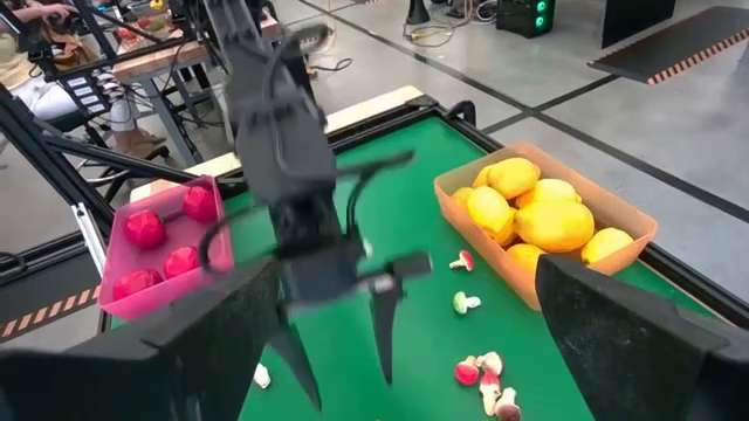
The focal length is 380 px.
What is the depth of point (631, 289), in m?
0.082
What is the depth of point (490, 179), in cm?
57.0
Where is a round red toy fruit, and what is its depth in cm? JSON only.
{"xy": [180, 263], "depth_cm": 58.7}
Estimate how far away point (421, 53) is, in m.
3.643
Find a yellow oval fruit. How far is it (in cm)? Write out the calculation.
Location: (513, 173)
Edge pixels: (491, 186), (535, 166)
Size in pixels = sqrt((535 - 491)^2 + (186 - 166)^2) = 48 px
True size ≈ 7.0 cm
Distance from the camera = focal length * true size / size in pixels = 380 * 7.0 / 48 = 55.4 cm
